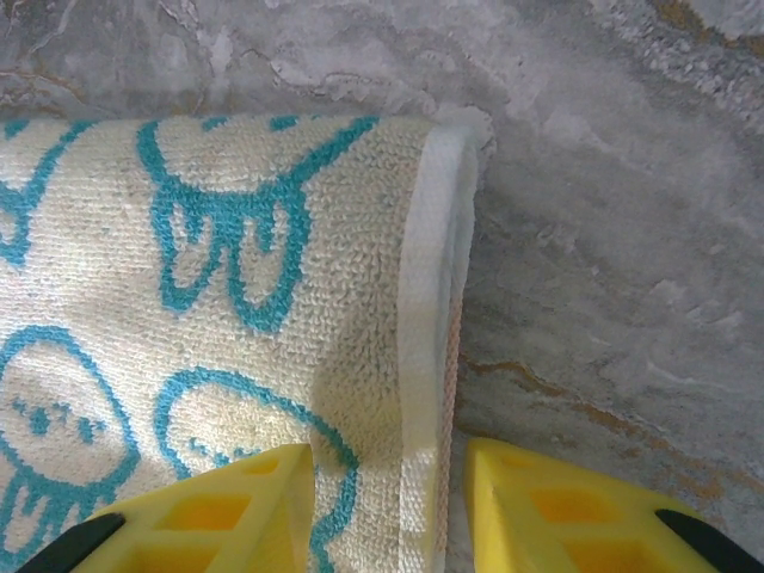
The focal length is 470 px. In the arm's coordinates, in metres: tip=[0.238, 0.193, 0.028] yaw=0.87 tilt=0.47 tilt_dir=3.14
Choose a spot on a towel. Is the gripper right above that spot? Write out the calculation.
Towel: at (232, 287)
Spot straight below the gripper: (388, 463)
Offset right in the picture ≈ -0.028 m
Offset up in the picture ≈ 0.036 m
Picture right, in the arm's axes = (cos(yaw), sin(yaw)) = (cos(0.87), sin(0.87)) = (0.645, 0.764)
Picture up, in the arm's axes = (-sin(yaw), cos(yaw)) = (-0.764, 0.645)
Move = offset right * picture right + offset up * picture up = -0.028 * (0.645, 0.764) + 0.036 * (-0.764, 0.645) = (-0.046, 0.002) m
Target = tip + move = (0.238, 0.193) + (-0.046, 0.002) = (0.192, 0.195) m
Length of the move = sqrt((-0.046)^2 + 0.002^2) = 0.046 m
Lined up (within 0.02 m)? 0.046 >= 0.02, so no
